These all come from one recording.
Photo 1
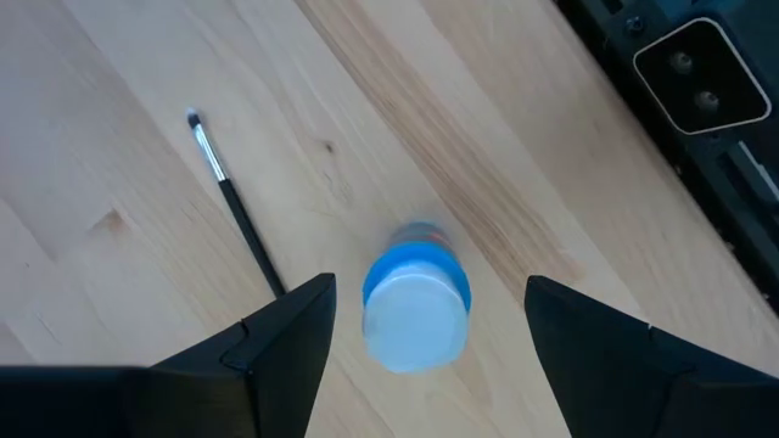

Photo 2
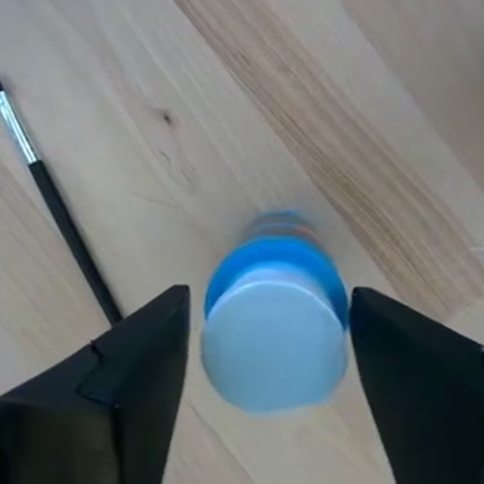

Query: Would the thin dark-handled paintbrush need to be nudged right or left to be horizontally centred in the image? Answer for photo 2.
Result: Right
